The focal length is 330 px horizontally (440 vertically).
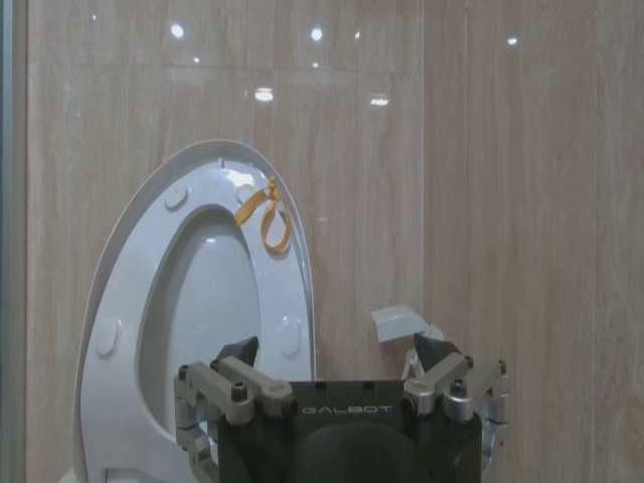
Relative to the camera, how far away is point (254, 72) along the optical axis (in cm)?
87.6

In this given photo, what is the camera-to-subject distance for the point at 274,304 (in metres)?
0.540

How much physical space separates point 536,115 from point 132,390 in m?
0.660

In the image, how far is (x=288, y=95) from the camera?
877 mm

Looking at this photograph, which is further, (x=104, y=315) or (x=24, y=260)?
(x=24, y=260)

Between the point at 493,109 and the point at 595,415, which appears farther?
the point at 493,109

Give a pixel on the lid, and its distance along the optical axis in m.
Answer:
(131, 291), 0.548 m

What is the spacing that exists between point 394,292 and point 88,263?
2.603 feet

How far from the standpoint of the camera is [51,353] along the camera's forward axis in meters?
0.797

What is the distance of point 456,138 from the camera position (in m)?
0.668

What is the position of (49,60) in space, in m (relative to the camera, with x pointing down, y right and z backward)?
(-0.370, -0.738, -0.853)

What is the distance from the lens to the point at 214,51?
0.872 metres

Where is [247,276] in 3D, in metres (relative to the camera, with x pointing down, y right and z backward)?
(0.042, -0.148, -0.609)

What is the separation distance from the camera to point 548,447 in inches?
14.74

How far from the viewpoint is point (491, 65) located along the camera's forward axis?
0.529 m

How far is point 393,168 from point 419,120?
12.3cm

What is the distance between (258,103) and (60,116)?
524 millimetres

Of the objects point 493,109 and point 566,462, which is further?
point 493,109
